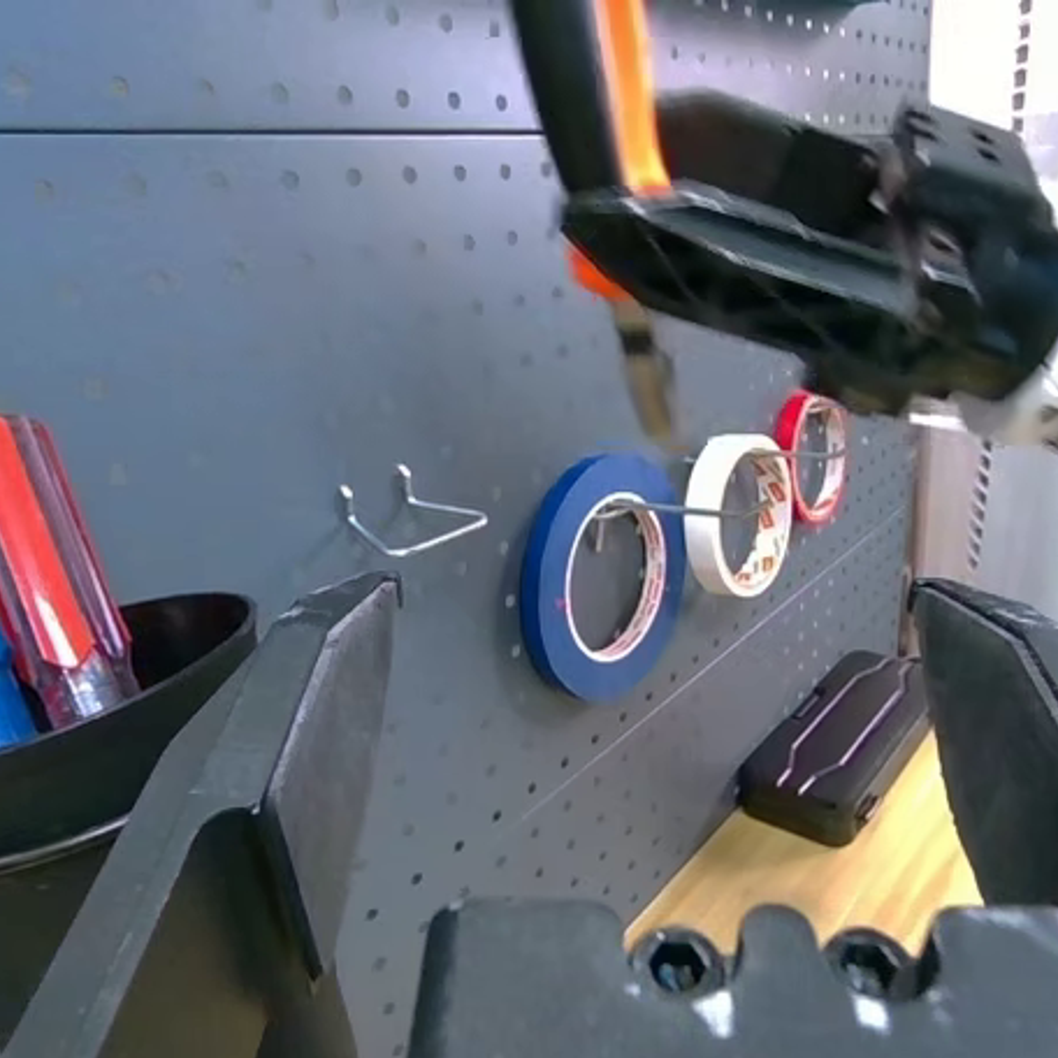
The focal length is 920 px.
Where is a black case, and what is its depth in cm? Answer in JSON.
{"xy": [843, 745], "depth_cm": 61.4}
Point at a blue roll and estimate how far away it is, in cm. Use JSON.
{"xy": [604, 578], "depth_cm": 43.8}
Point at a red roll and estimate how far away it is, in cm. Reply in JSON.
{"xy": [808, 455], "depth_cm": 59.8}
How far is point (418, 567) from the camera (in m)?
0.347
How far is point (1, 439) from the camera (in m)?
0.216
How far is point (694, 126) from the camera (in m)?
0.240
